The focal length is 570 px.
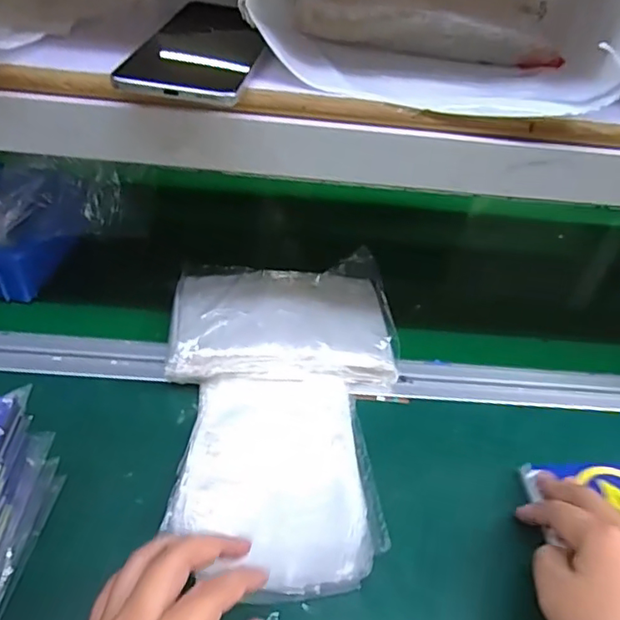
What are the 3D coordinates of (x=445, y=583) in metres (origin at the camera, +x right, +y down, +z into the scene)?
(0.086, 0.173, 0.357)

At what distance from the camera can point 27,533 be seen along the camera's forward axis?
353 mm

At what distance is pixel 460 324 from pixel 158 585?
2.449 ft

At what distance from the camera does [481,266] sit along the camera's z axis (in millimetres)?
907

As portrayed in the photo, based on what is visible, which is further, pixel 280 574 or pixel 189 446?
pixel 189 446

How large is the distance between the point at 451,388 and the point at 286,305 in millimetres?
162

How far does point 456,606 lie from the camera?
1.145 ft

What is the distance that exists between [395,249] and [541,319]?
256mm

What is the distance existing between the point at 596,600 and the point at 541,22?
443 mm

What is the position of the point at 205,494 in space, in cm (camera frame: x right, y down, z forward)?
(-7.0, 12.3, 37.7)

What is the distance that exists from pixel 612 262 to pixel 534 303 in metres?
0.125

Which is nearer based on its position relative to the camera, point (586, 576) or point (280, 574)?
point (586, 576)

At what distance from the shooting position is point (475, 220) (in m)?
0.885

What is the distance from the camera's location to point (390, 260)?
923 mm

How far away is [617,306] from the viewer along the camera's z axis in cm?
84.2

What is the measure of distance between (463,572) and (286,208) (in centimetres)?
61.4

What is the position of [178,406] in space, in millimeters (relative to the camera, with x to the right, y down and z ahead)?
(-103, 76, 446)

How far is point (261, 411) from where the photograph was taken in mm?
438

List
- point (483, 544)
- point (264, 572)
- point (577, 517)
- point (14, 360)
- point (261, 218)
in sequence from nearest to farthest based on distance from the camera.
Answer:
point (264, 572)
point (577, 517)
point (483, 544)
point (14, 360)
point (261, 218)

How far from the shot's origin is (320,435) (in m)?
0.428

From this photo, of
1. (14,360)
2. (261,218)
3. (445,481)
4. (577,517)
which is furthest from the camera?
(261,218)

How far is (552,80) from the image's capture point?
38.1 cm
